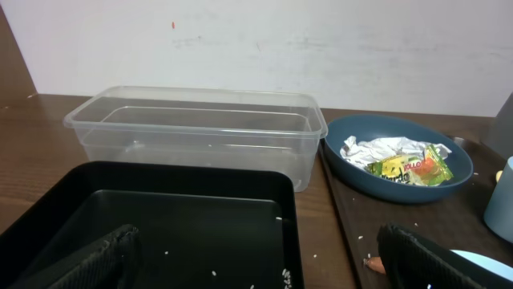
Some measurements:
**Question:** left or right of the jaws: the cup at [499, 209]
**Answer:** Right.

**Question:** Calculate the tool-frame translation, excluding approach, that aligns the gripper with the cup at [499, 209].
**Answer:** Right: 273mm, then down: 121mm.

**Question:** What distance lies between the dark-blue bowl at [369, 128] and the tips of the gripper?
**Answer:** 432mm.

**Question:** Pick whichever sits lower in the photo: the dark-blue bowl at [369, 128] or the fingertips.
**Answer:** The fingertips.

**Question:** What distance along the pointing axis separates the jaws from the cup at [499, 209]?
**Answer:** 160mm.

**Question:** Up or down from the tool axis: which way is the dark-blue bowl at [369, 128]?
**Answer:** Down.

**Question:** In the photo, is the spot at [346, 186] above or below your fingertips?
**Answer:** Above.

